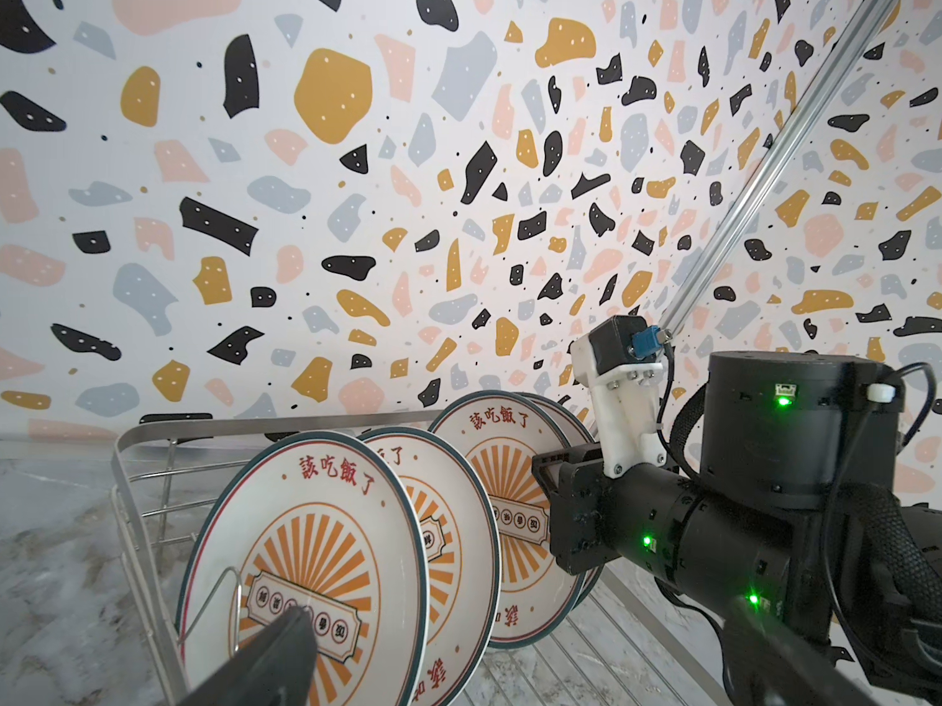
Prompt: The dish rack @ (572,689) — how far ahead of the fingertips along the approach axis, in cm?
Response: 17.8 cm

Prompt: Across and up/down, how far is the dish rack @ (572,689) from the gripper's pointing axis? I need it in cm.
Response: right 5.6 cm and down 33.1 cm

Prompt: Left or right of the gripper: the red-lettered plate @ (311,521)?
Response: left

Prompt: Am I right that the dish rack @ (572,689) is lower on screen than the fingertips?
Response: yes

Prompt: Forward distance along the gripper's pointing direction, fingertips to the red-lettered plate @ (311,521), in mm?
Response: 135 mm

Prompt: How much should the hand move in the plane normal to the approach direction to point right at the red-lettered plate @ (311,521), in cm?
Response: left 12.3 cm and down 9.1 cm

